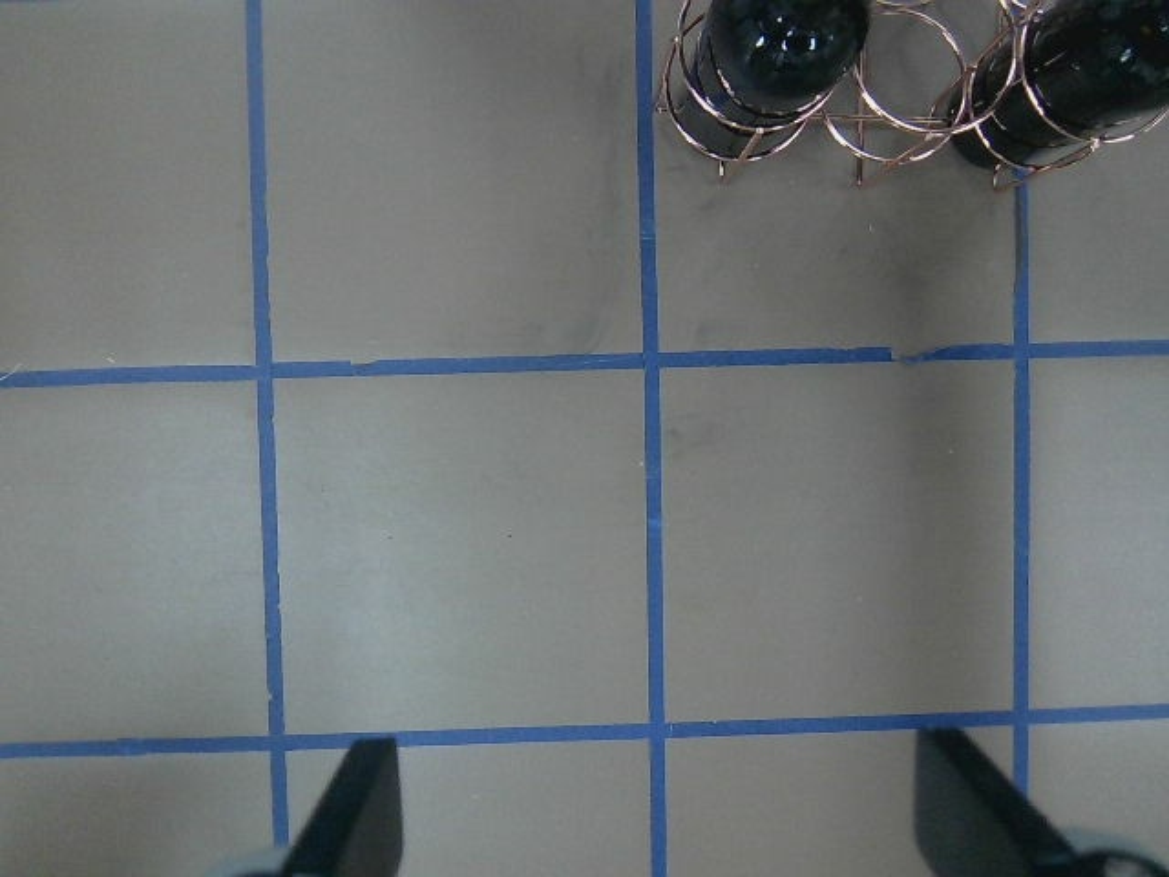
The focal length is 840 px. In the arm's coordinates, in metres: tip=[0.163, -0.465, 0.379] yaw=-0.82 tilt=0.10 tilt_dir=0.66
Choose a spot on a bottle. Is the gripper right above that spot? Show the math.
Bottle: pixel (1093, 53)
Spot straight below the gripper: (605, 535)
Gap right in the image ≈ 0.221 m
Gap up in the image ≈ 0.231 m
Image right, in the arm's axes = (cos(yaw), sin(yaw)) = (cos(-0.82), sin(-0.82)) = (0.682, -0.731)
Image up, in the arm's axes = (-sin(yaw), cos(yaw)) = (0.731, 0.682)
Move = gap right * image right + gap up * image up = 0.221 * (0.682, -0.731) + 0.231 * (0.731, 0.682) = (0.320, -0.004) m
Goal = tip + move = (0.163, -0.465) + (0.320, -0.004) = (0.483, -0.469) m
Length of the move = sqrt(0.320^2 + (-0.004)^2) = 0.320 m
Lined up (within 0.02 m)? 0.320 >= 0.02, so no
